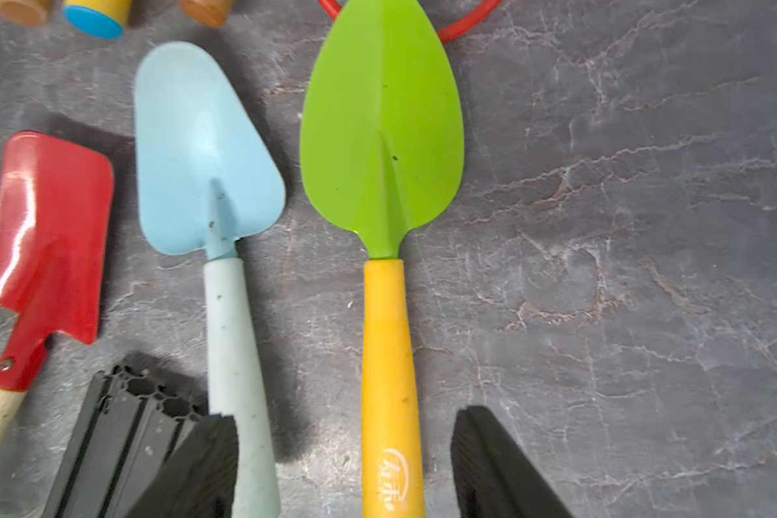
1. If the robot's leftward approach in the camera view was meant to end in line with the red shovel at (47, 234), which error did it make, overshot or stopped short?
Stopped short
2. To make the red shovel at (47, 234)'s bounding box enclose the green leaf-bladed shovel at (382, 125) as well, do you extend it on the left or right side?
Right
